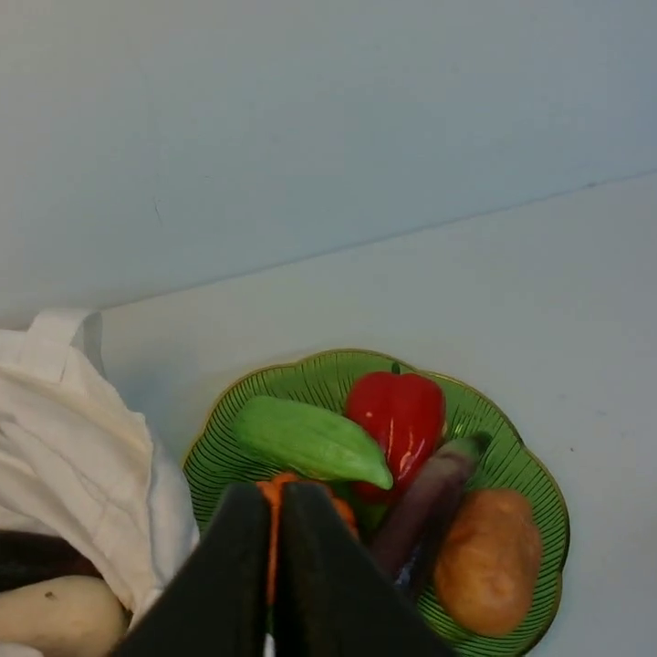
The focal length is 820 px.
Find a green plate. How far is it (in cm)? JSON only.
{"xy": [315, 380], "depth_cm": 60.9}
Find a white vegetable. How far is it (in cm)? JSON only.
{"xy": [59, 617], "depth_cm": 41.6}
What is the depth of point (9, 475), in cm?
45.8
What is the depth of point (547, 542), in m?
0.529
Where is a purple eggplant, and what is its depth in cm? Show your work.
Pixel: (416, 523)
Endpoints: (403, 496), (453, 518)
Apparent size = √((453 − 403)² + (518 − 496)²) = 55 px
Actual size ≈ 3.3 cm
Distance = focal length × actual size ÷ apparent size = 820 × 3.3 ÷ 55 = 49.2 cm
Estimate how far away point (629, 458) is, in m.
0.626
